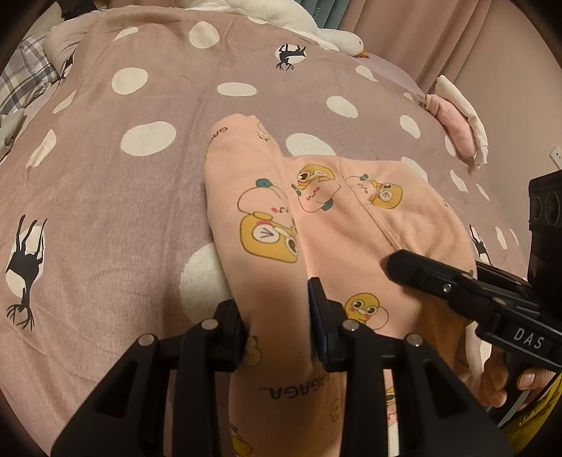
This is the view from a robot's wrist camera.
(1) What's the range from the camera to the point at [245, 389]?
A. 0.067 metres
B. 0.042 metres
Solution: A
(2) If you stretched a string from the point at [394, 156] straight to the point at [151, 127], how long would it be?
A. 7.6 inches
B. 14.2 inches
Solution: B
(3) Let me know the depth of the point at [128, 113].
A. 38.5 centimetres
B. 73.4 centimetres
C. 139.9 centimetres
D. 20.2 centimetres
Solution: D
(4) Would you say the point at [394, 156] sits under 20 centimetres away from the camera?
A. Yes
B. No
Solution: B
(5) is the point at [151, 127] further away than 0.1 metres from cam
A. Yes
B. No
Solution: A
